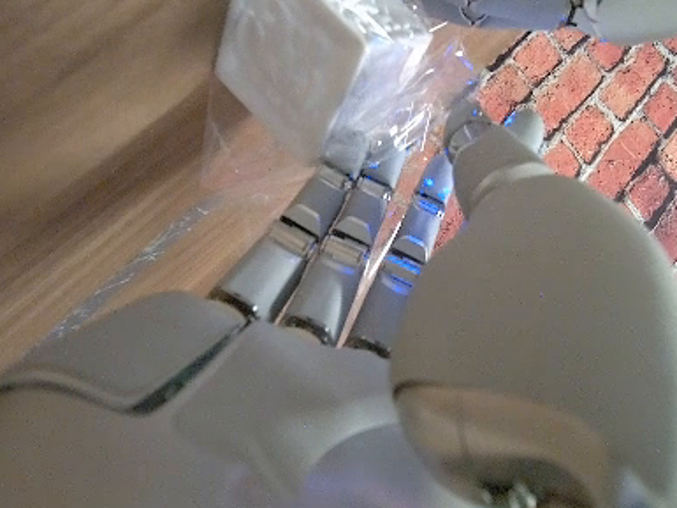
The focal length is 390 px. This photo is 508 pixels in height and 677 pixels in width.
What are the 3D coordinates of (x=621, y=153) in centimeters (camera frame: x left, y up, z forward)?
(-45.9, 15.1, 56.9)

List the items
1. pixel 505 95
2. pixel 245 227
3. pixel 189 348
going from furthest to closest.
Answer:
pixel 505 95, pixel 245 227, pixel 189 348

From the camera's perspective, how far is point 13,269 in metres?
0.167

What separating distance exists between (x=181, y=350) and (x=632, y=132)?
750mm

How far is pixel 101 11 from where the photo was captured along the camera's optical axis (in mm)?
118

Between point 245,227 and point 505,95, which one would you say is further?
point 505,95

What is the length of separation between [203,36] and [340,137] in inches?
2.30

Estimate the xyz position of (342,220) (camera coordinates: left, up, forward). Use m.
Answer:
(-0.002, 0.010, 0.130)

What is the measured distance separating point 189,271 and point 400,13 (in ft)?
0.725

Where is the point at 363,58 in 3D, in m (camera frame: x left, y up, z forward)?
(-0.008, 0.056, 0.121)

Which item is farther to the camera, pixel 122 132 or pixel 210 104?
pixel 210 104

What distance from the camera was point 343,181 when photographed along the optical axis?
0.137 m

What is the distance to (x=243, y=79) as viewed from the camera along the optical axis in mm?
151

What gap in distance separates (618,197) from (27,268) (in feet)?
2.228

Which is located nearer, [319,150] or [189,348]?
[189,348]

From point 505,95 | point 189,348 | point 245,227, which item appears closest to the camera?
point 189,348

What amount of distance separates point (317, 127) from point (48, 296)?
5.68 inches

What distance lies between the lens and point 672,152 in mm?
578

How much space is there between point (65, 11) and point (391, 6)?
91 millimetres

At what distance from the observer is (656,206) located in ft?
1.822

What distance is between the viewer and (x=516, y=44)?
59.6 centimetres

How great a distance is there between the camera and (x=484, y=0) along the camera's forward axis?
0.498 ft

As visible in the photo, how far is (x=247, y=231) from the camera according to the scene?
0.321 m
